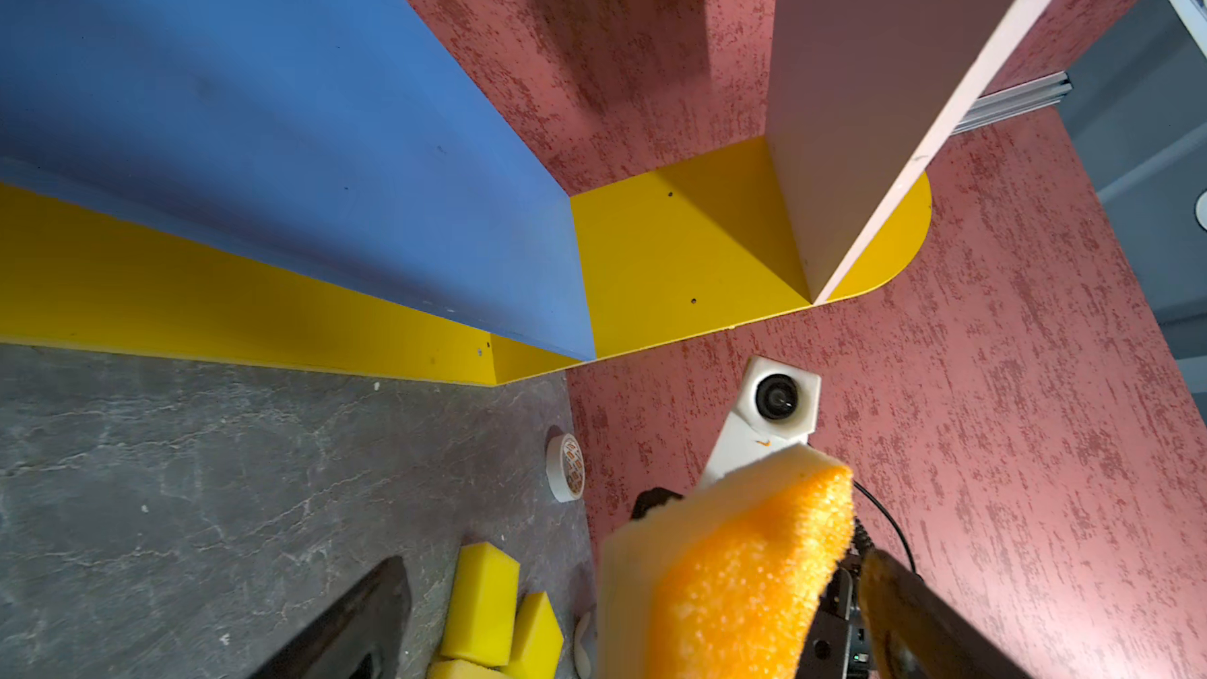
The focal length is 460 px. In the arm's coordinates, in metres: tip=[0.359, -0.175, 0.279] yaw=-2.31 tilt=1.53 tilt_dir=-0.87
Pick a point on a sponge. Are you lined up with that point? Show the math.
Sponge: pixel (728, 590)
Where the gripper would land if lowered vertically: (631, 582)
Error right in the picture: about -0.001 m
Error up in the picture: about -0.005 m
Picture right, in the arm's axes = (cos(yaw), sin(yaw)) = (cos(-2.31), sin(-2.31)) = (-0.674, -0.739)
Picture up, in the arm's axes = (-sin(yaw), cos(yaw)) = (0.739, -0.674)
Move = error right * picture right + error up * picture up = -0.001 * (-0.674, -0.739) + (-0.005) * (0.739, -0.674) = (-0.003, 0.004) m
New position = tip + move = (0.359, -0.175) + (-0.003, 0.004) = (0.356, -0.171) m
Length of the move = sqrt((-0.003)^2 + 0.004^2) = 0.005 m
Lined up (within 0.02 m)? 0.005 < 0.02, so yes
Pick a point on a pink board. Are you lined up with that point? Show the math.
Pink board: pixel (867, 93)
Where the gripper would land if lowered vertically: (631, 582)
Error right in the picture: about -0.010 m, ignoring height (the point only appears right of the landing spot because of the viewpoint)
Error up in the picture: about 0.206 m
Picture right, in the arm's axes = (cos(yaw), sin(yaw)) = (cos(-2.31), sin(-2.31)) = (-0.674, -0.739)
Picture up, in the arm's axes = (-sin(yaw), cos(yaw)) = (0.739, -0.674)
Move = error right * picture right + error up * picture up = -0.010 * (-0.674, -0.739) + 0.206 * (0.739, -0.674) = (0.159, -0.131) m
New position = tip + move = (0.359, -0.175) + (0.159, -0.131) = (0.518, -0.306) m
Length of the move = sqrt(0.159^2 + (-0.131)^2) = 0.206 m
Lined up (within 0.02 m)? 0.206 >= 0.02, so no
